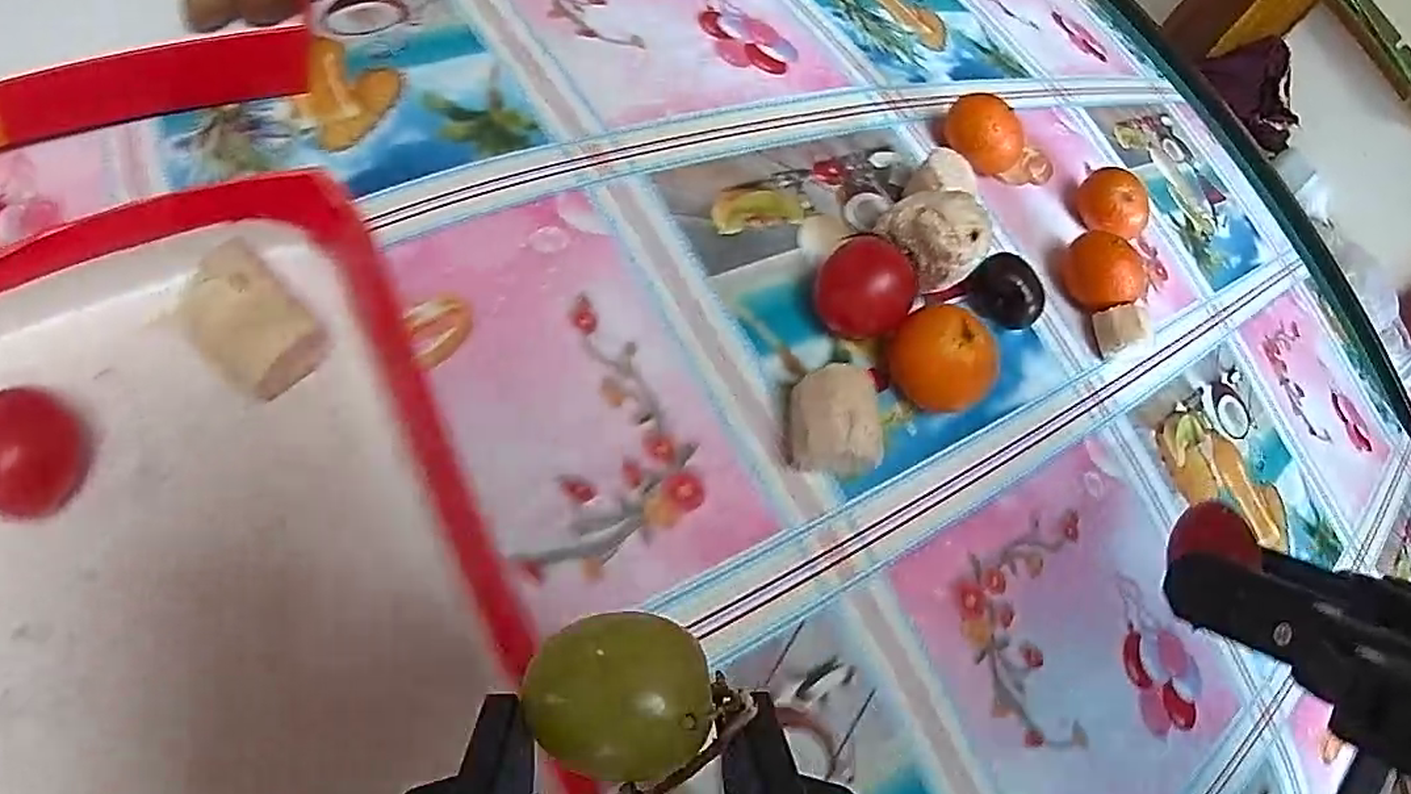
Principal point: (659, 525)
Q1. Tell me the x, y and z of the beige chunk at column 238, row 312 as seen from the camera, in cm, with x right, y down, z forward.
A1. [-9.4, -4.8, 17.8]

